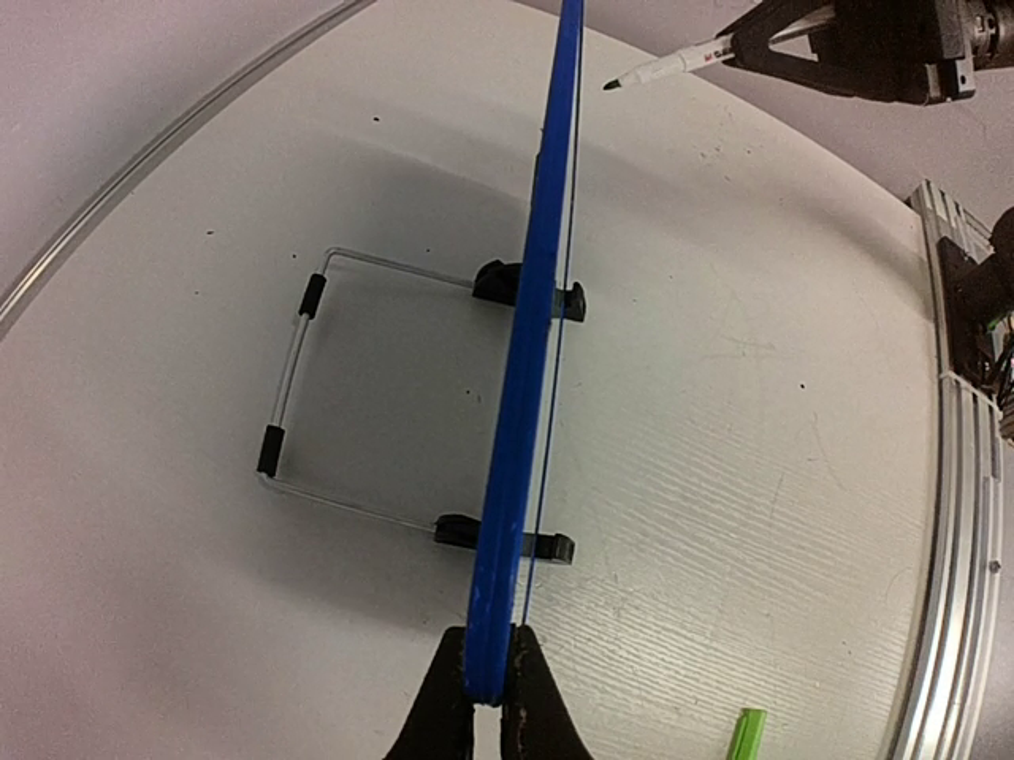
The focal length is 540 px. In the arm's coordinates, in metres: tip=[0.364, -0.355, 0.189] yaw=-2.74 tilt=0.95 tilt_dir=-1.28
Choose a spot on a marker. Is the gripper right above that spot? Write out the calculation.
Marker: pixel (688, 59)
Going straight down, the gripper lands at: (444, 640)
Offset right in the image ≈ 0.079 m
Offset up in the image ≈ 0.201 m
Image right, in the arm's axes = (cos(yaw), sin(yaw)) = (cos(-2.74), sin(-2.74)) = (-0.920, -0.391)
Image up, in the arm's axes = (-sin(yaw), cos(yaw)) = (0.391, -0.920)
Move = offset right · image right + offset up · image up = 0.079 · (-0.920, -0.391) + 0.201 · (0.391, -0.920) = (0.006, -0.216) m
New position = tip + move = (0.364, -0.355) + (0.006, -0.216) = (0.370, -0.571) m
Length of the move = √(0.006² + (-0.216)²) = 0.216 m
Lined up (within 0.02 m)? 0.216 ≥ 0.02, so no
